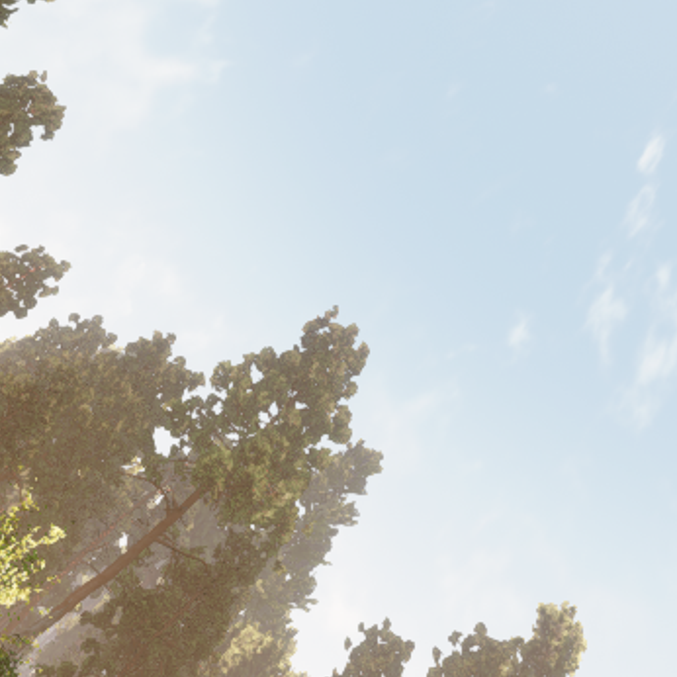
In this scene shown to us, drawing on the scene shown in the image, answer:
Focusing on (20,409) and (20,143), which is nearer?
(20,143)

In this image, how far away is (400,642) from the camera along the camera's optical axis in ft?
244

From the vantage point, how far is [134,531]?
258ft

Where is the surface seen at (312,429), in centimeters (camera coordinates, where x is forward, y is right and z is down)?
(7271, -258, 987)

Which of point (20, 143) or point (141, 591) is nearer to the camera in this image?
point (20, 143)

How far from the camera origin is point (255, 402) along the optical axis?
2497 inches

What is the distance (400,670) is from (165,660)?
86.4 ft

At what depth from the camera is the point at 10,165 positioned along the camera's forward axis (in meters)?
48.0

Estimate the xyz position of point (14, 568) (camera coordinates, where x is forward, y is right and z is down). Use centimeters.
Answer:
(2724, -1271, 895)

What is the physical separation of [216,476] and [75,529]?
18.5 m

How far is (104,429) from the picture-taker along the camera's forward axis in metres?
65.6

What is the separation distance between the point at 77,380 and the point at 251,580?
2582 cm

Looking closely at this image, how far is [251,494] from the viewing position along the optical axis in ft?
206

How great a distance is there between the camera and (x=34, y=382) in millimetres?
56826

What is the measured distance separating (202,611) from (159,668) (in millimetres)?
5430

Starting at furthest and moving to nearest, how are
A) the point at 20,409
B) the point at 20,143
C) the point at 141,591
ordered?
the point at 141,591 > the point at 20,409 > the point at 20,143

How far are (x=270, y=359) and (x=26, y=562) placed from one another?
139ft

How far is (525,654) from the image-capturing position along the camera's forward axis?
8144cm

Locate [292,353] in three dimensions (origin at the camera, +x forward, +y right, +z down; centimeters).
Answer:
(6806, -456, 120)

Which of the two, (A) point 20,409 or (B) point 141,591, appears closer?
(A) point 20,409

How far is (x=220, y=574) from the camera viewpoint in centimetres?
6270

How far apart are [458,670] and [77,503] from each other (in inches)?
1758

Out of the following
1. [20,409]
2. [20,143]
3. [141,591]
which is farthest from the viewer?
[141,591]
